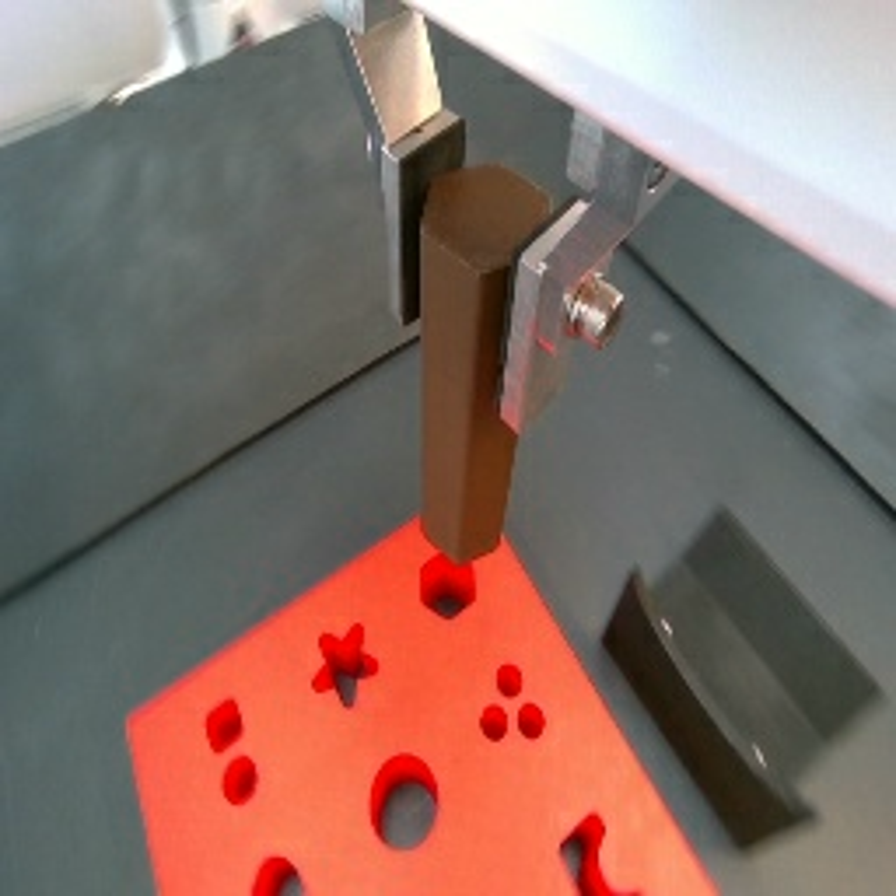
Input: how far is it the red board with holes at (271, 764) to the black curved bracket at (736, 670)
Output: around 29 cm
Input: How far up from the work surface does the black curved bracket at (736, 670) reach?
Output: around 6 cm
